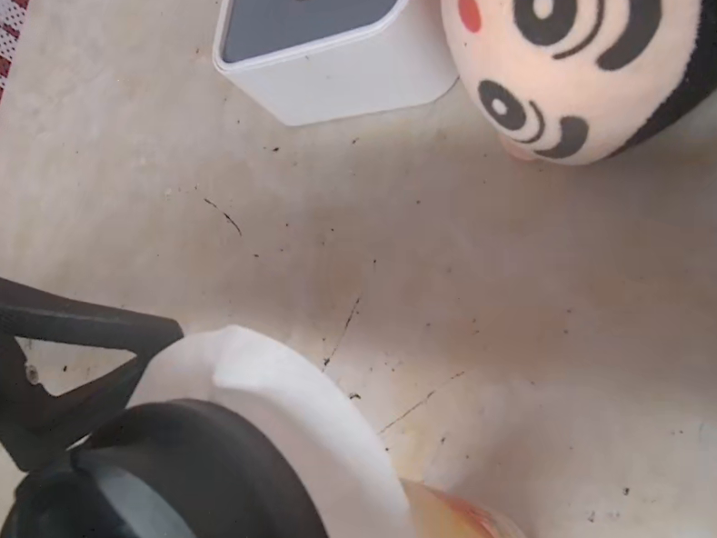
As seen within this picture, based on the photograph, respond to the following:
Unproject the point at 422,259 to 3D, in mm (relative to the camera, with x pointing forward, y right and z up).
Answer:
(312, 29, 3)

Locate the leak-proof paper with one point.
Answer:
(279, 386)

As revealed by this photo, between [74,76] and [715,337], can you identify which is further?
[74,76]

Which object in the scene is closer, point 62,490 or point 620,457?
point 62,490

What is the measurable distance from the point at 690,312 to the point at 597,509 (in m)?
0.077

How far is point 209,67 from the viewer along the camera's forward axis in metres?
0.446

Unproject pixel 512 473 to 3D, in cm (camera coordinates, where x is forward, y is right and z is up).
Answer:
(25.8, 6.3, -8.1)

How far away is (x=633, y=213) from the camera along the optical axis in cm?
27.0

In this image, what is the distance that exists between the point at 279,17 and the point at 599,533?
268 mm

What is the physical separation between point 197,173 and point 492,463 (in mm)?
270

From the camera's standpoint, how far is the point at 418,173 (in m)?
0.329

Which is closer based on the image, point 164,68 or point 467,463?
point 467,463

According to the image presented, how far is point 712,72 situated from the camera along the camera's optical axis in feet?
0.731

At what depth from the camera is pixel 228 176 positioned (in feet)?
1.326

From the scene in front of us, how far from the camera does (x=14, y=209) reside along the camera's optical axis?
548mm

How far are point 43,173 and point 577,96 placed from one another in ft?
1.563

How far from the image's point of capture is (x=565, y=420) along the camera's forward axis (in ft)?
0.839

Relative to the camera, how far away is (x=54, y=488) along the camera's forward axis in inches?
4.23
